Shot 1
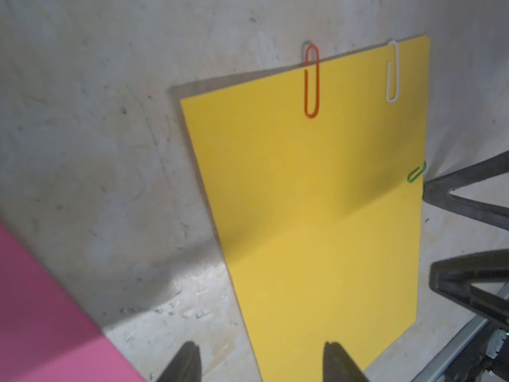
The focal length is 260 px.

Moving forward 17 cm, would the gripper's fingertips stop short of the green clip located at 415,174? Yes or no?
No.
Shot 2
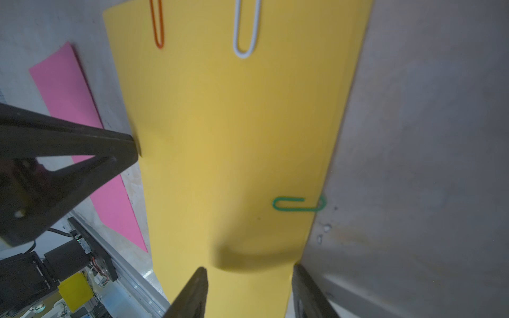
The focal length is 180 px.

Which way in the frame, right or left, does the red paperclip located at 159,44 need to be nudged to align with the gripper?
Right.
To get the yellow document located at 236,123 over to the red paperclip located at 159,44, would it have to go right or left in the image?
Left.
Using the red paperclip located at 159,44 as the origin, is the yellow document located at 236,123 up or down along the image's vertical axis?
Down.
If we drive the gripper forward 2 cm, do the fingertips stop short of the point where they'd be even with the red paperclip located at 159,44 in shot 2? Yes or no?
Yes.
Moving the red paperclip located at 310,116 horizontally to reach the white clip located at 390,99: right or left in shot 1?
Right.
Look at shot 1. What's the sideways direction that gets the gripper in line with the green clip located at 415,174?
Right.
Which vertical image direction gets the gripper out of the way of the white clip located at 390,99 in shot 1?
Down.
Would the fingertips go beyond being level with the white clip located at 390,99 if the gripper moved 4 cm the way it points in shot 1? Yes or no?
No.
